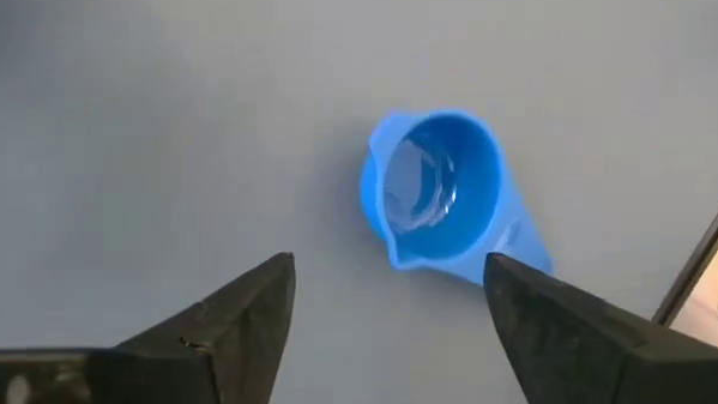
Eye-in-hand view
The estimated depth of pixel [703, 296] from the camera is 24.7 centimetres.
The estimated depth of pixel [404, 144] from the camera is 15.8 centimetres.
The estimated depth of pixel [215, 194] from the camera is 13.9 centimetres.
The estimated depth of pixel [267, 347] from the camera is 8.3 centimetres.
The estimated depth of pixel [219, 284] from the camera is 14.3 centimetres.
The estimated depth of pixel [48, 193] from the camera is 12.1 centimetres.
